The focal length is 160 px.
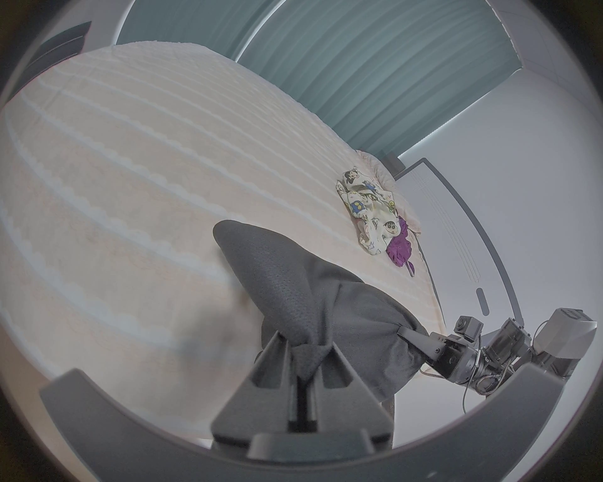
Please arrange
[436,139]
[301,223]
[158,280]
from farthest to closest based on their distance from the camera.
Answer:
[436,139] > [301,223] > [158,280]

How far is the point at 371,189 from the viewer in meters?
0.466

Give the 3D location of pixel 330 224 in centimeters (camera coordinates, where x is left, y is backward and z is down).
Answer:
(-6.3, -35.0, -3.7)

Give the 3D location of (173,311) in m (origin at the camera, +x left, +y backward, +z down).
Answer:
(0.112, -0.114, 0.062)

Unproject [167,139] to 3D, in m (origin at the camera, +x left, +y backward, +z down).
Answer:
(0.204, -0.177, -0.155)

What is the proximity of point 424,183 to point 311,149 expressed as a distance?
1.145m

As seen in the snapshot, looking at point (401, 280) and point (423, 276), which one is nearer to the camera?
point (401, 280)

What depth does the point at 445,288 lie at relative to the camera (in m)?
0.738

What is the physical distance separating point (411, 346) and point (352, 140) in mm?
1756

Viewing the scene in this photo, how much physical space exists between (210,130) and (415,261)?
1.016 metres

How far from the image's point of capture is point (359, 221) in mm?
435

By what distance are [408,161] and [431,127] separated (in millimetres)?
481

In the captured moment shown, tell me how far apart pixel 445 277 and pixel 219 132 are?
1217 millimetres

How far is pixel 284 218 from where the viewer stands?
0.869ft

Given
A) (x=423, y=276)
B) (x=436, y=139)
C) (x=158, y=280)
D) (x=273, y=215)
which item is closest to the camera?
(x=158, y=280)

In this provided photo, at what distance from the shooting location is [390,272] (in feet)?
1.525

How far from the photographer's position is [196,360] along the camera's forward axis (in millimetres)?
105

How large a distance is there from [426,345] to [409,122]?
74.71 inches

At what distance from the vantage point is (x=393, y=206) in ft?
1.559

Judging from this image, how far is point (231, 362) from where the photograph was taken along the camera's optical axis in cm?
12.3

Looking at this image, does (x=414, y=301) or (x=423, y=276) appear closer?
(x=414, y=301)

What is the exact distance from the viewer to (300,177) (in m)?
0.367

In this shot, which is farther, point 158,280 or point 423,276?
point 423,276
